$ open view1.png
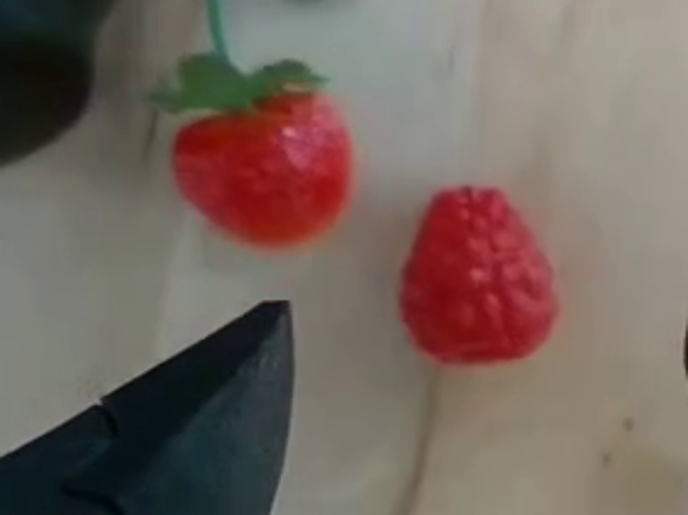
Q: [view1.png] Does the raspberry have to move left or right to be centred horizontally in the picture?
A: Left
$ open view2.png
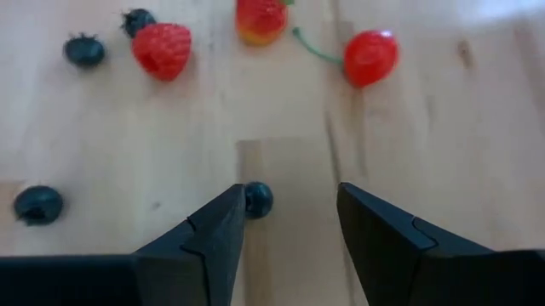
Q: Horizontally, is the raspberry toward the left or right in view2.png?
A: Left
